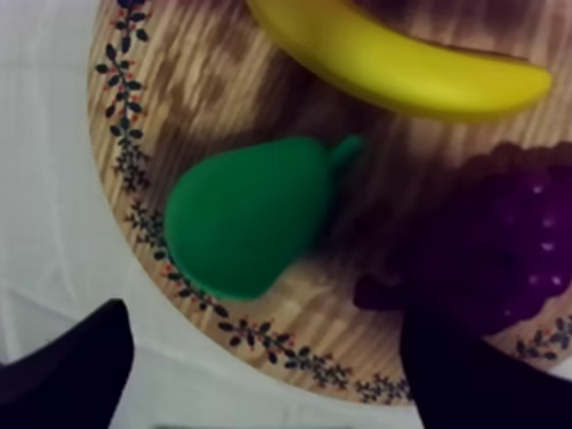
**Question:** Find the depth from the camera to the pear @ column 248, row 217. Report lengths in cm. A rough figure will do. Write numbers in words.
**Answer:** Seventeen centimetres.

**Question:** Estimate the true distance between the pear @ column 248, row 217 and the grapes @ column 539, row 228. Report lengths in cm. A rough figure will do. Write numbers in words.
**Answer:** Eleven centimetres.

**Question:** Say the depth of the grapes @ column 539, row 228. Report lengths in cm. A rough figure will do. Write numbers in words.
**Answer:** Fourteen centimetres.

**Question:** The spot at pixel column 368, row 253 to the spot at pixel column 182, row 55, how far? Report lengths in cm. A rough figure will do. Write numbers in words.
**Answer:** Thirteen centimetres.

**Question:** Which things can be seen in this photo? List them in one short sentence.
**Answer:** There is a banana, a green pear, purple grapes, a round wood-patterned board, a white cloth and two dark gripper fingers.

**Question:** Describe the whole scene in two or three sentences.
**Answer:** A green pear, a yellow banana and a bunch of purple grapes, all looking like toys, lie on a round wood-patterned board with a leafy border. The board rests on a white cloth. Two dark gripper fingers reach in from the bottom of the view.

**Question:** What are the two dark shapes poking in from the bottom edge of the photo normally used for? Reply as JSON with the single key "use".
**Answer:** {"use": "gripping and picking up objects"}

